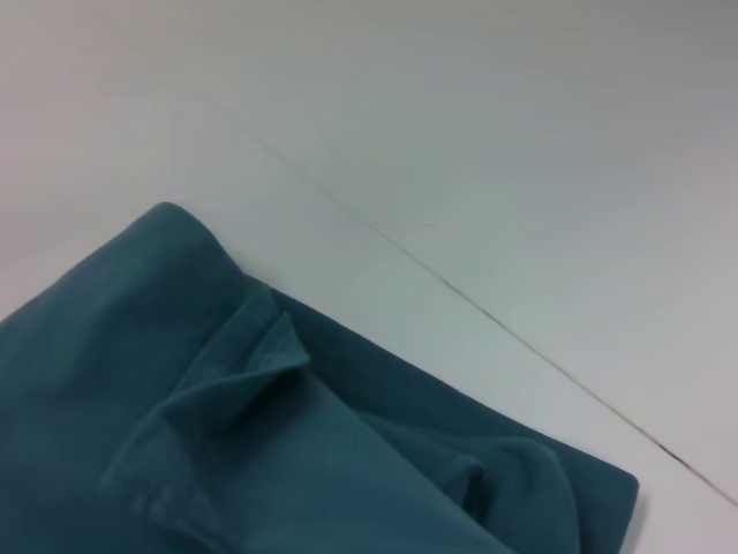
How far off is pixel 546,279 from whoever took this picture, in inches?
Approximately 16.1 in.
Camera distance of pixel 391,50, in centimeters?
Pixel 391,50 sits about 55.8 cm away.
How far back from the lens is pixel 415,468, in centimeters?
I'd estimate 29.7 cm.
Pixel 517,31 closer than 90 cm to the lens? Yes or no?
yes
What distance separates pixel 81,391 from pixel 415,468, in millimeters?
Around 143 mm.
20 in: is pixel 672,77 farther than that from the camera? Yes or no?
yes
